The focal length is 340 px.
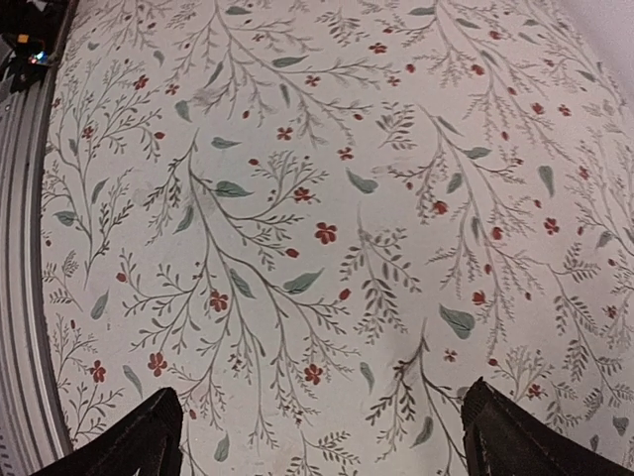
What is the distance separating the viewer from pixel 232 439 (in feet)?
0.710

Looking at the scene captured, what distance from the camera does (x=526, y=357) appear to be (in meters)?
0.224

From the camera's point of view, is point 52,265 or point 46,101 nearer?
point 52,265

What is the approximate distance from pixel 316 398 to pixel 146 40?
1.356 feet

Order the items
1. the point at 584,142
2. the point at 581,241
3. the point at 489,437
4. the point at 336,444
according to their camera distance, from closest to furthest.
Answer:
the point at 489,437, the point at 336,444, the point at 581,241, the point at 584,142

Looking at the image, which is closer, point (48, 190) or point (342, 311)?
point (342, 311)

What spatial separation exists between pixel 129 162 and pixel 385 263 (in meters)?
0.244

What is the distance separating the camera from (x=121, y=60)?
311 mm

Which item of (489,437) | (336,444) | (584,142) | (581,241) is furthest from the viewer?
(584,142)

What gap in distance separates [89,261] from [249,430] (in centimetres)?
19.8

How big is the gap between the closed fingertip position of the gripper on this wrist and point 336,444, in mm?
157

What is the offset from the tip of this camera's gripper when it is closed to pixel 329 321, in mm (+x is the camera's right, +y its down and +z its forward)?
(7, 9, 144)

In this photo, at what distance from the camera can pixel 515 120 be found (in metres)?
0.276

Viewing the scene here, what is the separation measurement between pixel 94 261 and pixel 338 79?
10.82 inches

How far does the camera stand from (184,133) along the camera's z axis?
280 millimetres

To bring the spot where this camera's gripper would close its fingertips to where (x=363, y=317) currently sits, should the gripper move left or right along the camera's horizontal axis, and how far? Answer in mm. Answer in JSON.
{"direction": "right", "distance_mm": 31}

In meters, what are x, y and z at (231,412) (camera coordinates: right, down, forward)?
(-0.065, 0.130, 0.222)

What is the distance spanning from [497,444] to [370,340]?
0.162m

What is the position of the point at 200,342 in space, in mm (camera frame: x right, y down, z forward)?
(-89, 80, 235)

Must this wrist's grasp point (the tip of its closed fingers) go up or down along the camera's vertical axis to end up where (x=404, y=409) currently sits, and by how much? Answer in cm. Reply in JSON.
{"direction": "down", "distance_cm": 7.4}

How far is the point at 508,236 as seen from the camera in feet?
0.815

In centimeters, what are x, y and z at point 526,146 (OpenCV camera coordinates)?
(19.6, -8.4, 26.9)

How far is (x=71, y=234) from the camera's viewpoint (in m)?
0.260

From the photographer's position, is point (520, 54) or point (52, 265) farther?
point (520, 54)

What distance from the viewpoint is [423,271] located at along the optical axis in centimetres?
24.4

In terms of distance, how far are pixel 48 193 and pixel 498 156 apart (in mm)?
443

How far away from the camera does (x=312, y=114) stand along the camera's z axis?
0.919ft
